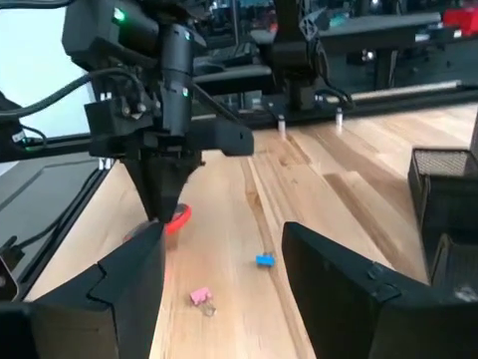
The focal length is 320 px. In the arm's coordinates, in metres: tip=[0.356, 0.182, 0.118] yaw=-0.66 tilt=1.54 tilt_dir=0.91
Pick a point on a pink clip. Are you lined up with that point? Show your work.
Pink clip: at (199, 295)
Going straight down, the gripper lands: below the picture
Error right in the picture ≈ -0.028 m
Error up in the picture ≈ 0.109 m
Picture right, in the arm's axes = (cos(yaw), sin(yaw)) = (cos(-0.66), sin(-0.66)) = (0.790, -0.613)
Picture up, in the arm's axes = (-sin(yaw), cos(yaw)) = (0.613, 0.790)
Move = error right × picture right + error up × picture up = -0.028 × (0.790, -0.613) + 0.109 × (0.613, 0.790) = (0.045, 0.103) m
Target = tip + move = (0.356, 0.182) + (0.045, 0.103) = (0.401, 0.285) m
Distance to move = √(0.045² + 0.103²) = 0.112 m
Lined up (within 0.02 m)? 0.112 ≥ 0.02, so no
